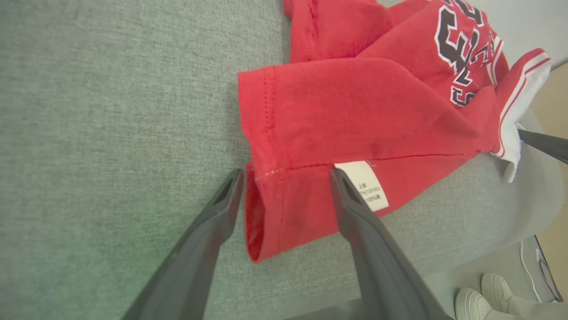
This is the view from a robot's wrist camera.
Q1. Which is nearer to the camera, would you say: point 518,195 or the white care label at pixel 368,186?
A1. The white care label at pixel 368,186

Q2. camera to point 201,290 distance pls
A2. 6.6cm

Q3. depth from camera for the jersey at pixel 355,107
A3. 12.7cm

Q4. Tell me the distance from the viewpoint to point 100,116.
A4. 8.9cm

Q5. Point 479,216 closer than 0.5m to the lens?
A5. Yes

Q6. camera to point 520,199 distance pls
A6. 26.2cm

